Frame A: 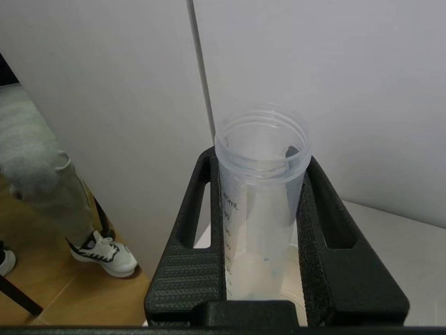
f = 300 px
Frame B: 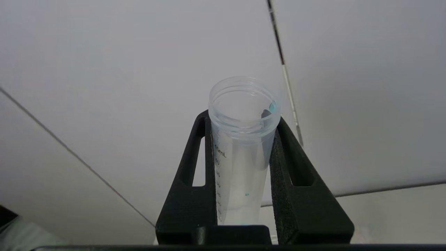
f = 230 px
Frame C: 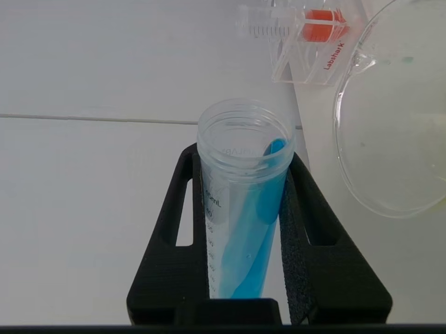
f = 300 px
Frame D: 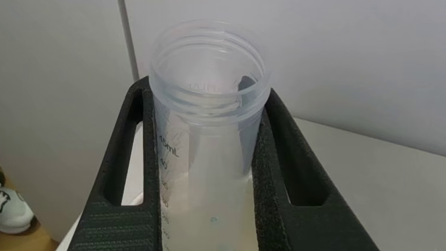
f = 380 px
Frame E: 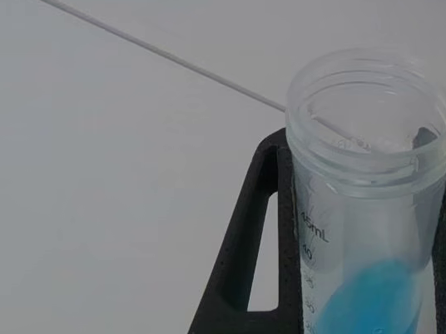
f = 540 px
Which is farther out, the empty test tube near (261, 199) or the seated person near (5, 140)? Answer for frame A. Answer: the seated person
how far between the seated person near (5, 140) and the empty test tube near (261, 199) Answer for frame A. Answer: ~92.1 centimeters
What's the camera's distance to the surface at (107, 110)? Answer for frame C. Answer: ~40.7 centimeters
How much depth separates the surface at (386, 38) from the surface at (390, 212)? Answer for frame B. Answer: ~15.3 centimeters
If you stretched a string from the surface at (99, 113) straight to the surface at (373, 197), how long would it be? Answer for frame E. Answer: ~29.8 centimeters
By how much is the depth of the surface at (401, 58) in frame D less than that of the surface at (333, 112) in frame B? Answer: 7.2 centimeters
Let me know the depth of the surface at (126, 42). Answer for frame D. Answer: ~33.8 centimeters
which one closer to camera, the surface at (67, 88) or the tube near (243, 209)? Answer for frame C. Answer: the tube near (243, 209)
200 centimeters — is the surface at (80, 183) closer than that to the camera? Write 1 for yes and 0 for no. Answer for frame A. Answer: 1
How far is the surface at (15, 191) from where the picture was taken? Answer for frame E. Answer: ~34.3 centimeters
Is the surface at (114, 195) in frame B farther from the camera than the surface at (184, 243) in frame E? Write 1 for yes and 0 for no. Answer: 1
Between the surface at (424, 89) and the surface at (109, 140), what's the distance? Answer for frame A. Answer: ~46.4 centimeters
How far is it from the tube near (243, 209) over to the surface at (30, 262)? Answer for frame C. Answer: ~30.7 centimeters
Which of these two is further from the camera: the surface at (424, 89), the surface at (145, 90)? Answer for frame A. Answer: the surface at (145, 90)
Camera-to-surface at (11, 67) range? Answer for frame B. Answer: ~31.8 centimeters
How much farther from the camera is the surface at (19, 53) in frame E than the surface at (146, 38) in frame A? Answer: 5.5 centimeters
